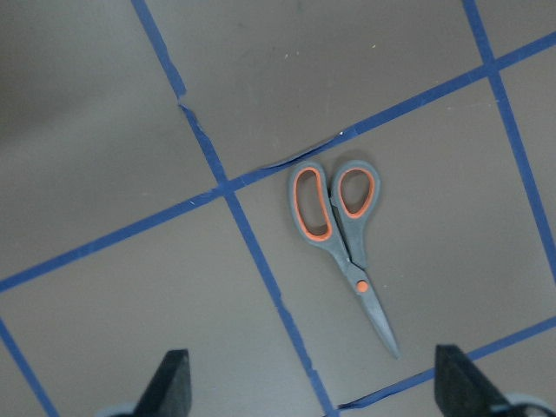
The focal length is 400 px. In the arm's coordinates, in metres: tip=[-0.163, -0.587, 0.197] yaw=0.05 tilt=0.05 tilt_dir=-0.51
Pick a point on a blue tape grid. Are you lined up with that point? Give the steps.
Blue tape grid: at (491, 67)
Where the gripper would land: (286, 247)
Error right in the image ≈ 0.171 m
Error up in the image ≈ 0.147 m
Image right, in the arm's axes = (cos(yaw), sin(yaw)) = (cos(0.05), sin(0.05)) = (0.999, 0.050)
Image up, in the arm's axes = (-sin(yaw), cos(yaw)) = (-0.050, 0.999)
Move = error right × image right + error up × image up = 0.171 × (0.999, 0.050) + 0.147 × (-0.050, 0.999) = (0.163, 0.155) m
Goal = tip + move = (-0.163, -0.587) + (0.163, 0.155) = (0.000, -0.432) m
Length of the move = √(0.163² + 0.155²) = 0.225 m
Lined up (within 0.02 m)? 0.225 ≥ 0.02, so no
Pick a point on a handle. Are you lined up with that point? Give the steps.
Handle: at (354, 221)
Where the gripper would land: (286, 247)
Error right in the image ≈ 0.057 m
Error up in the image ≈ 0.023 m
Image right, in the arm's axes = (cos(yaw), sin(yaw)) = (cos(0.05), sin(0.05)) = (0.999, 0.050)
Image up, in the arm's axes = (-sin(yaw), cos(yaw)) = (-0.050, 0.999)
Move = error right × image right + error up × image up = 0.057 × (0.999, 0.050) + 0.023 × (-0.050, 0.999) = (0.056, 0.026) m
Goal = tip + move = (-0.163, -0.587) + (0.056, 0.026) = (-0.107, -0.561) m
Length of the move = √(0.056² + 0.026²) = 0.062 m
Lined up (within 0.02 m)? 0.062 ≥ 0.02, so no
